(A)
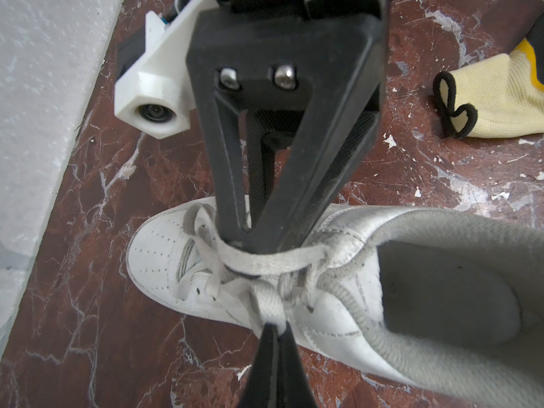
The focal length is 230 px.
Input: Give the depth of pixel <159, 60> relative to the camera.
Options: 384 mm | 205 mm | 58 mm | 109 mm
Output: 109 mm
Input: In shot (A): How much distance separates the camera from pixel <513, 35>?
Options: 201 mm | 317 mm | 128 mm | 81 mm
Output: 201 mm
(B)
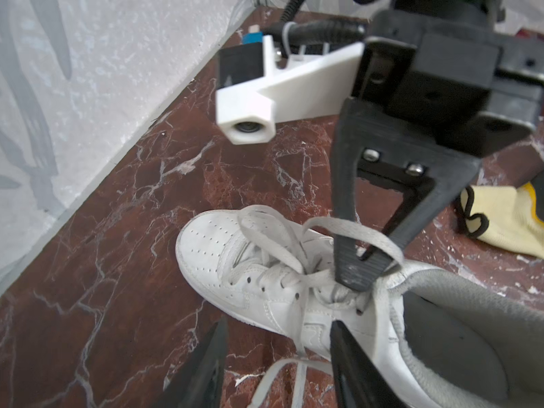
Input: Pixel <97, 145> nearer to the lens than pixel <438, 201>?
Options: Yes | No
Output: No
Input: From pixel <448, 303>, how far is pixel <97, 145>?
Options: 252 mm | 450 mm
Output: 450 mm
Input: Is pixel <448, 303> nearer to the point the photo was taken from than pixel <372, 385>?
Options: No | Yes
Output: No
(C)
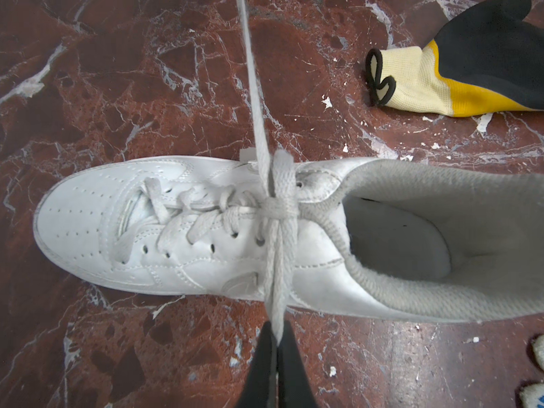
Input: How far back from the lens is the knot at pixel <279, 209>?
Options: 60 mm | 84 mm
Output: 84 mm
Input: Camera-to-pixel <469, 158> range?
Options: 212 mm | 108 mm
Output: 212 mm
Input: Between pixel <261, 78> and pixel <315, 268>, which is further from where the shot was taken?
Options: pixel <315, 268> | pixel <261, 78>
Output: pixel <261, 78>
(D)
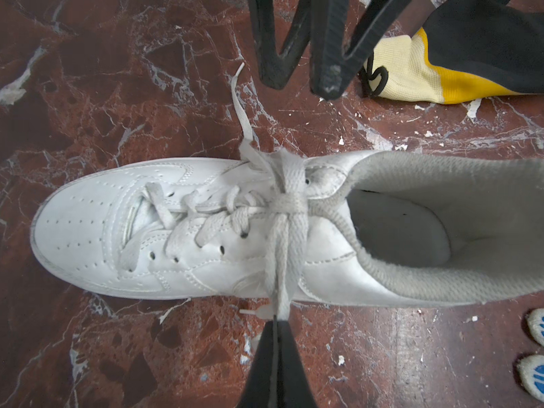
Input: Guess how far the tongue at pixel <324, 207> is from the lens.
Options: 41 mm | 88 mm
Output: 88 mm
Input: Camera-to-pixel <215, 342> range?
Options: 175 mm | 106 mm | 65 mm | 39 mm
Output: 175 mm
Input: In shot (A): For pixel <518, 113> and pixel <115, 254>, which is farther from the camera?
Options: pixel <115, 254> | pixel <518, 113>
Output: pixel <115, 254>
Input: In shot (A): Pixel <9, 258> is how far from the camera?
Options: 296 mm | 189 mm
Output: 296 mm
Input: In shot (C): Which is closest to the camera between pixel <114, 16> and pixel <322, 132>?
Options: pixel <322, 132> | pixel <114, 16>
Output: pixel <322, 132>
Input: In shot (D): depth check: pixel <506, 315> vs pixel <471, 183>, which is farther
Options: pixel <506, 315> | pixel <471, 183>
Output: pixel <506, 315>
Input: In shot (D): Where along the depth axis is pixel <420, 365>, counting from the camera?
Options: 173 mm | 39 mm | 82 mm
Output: 173 mm
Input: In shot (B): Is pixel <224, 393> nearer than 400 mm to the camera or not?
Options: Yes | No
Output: Yes
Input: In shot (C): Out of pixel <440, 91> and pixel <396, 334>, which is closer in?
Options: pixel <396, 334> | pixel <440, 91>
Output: pixel <396, 334>
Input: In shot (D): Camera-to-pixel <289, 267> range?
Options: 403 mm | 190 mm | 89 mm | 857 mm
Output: 89 mm
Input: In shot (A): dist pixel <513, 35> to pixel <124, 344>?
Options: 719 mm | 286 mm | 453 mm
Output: 453 mm
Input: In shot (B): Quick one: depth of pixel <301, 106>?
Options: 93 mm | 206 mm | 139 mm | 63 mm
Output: 139 mm
